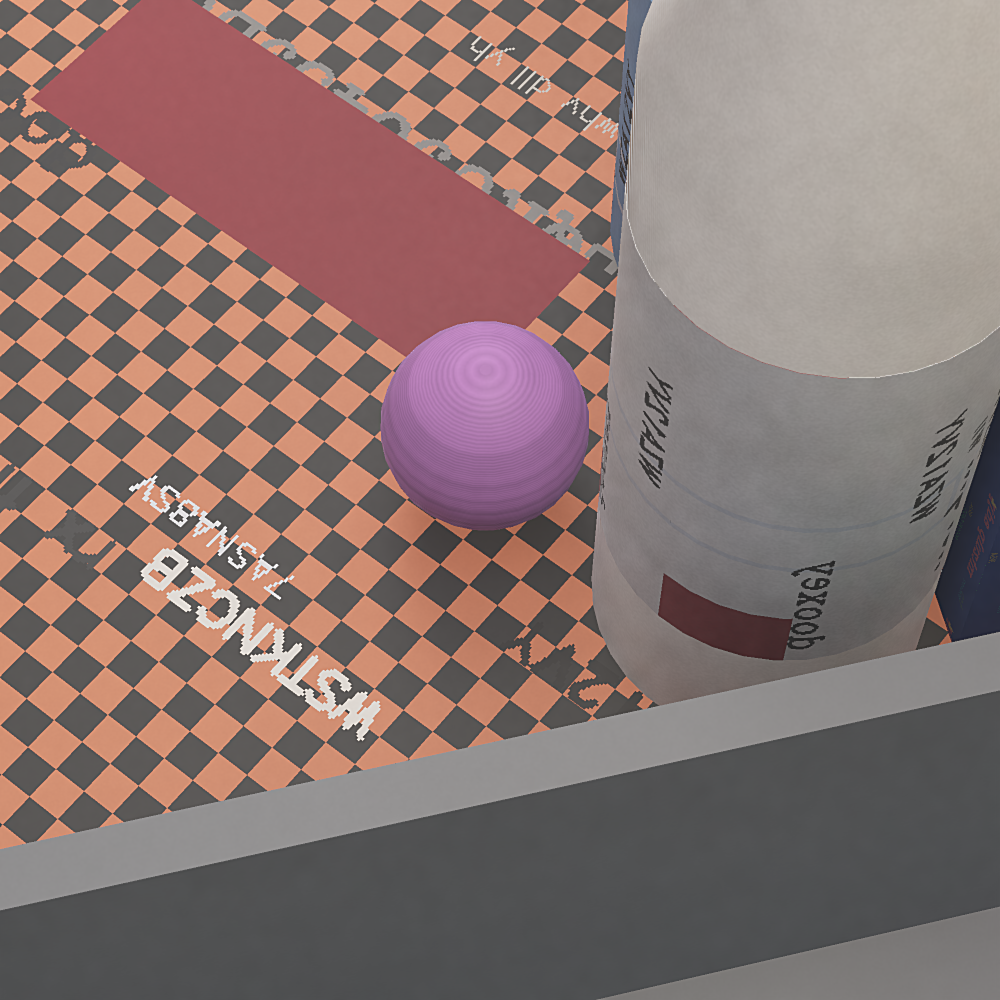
Q1. the depth at the ball at pixel (484,425) (cm)?
A1. Depth: 57.9 centimetres.

Q2. Give me the range from the camera to pixel (257,159). (in cm)
A2. That's 66.8 centimetres.

Q3. Of pixel (698,684) and pixel (112,857), which sits deeper in the scene?
A3. Pixel (698,684) is further away.

Q4. From where the camera sits, does pixel (266,220) lie nearer than pixel (786,985)?
A4. no

Q5. distance from camera to pixel (344,354) (cm)?
A5. The camera is 64.0 centimetres from pixel (344,354).

Q6. what depth is pixel (2,721) at
(in cm)
A6. It's 59.1 centimetres away.

